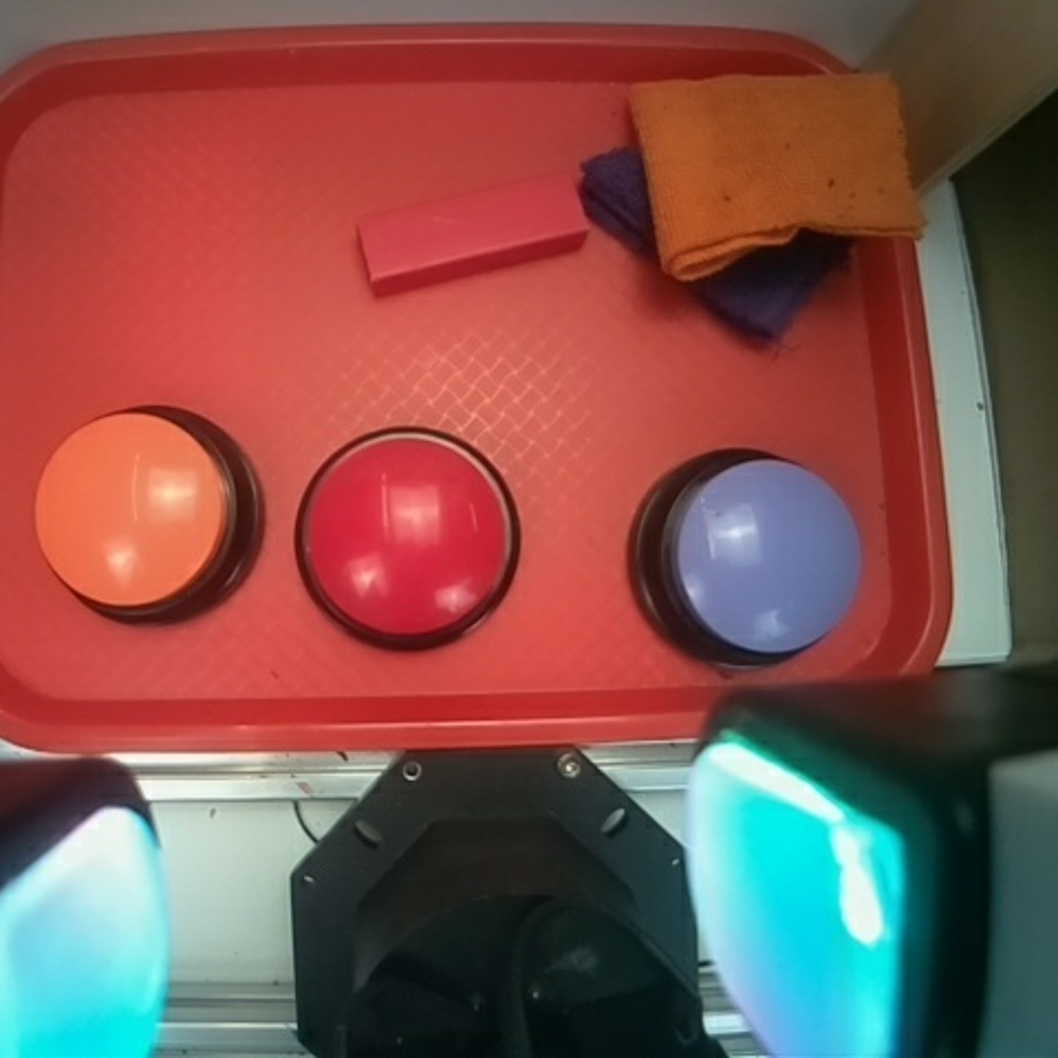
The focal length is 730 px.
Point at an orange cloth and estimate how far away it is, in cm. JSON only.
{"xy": [757, 159], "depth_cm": 27.5}
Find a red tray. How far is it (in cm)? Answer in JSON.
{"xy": [164, 192], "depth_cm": 33.2}
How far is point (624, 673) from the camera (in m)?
0.309
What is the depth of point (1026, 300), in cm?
29.7
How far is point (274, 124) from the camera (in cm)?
33.5
